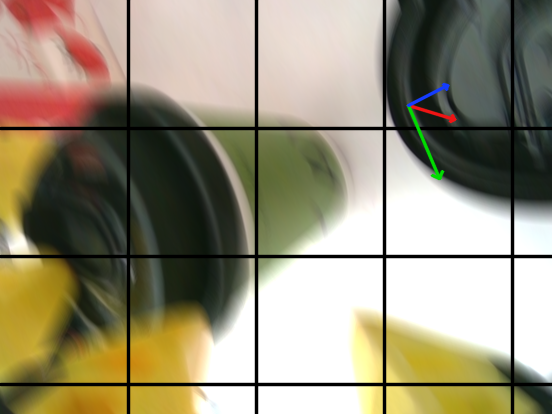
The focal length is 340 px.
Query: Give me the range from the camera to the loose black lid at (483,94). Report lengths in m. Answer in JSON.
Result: {"result_m": 0.115}
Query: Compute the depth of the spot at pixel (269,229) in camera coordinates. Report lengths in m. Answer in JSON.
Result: {"result_m": 0.112}
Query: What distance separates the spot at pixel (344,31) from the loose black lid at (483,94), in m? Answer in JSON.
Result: {"result_m": 0.080}
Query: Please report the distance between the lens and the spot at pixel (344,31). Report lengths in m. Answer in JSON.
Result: {"result_m": 0.166}
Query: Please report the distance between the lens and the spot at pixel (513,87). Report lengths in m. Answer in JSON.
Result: {"result_m": 0.108}
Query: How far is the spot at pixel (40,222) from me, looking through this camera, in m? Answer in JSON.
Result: {"result_m": 0.116}
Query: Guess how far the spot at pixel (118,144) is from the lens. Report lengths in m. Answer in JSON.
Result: {"result_m": 0.090}
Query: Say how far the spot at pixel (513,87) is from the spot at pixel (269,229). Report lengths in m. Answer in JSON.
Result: {"result_m": 0.091}
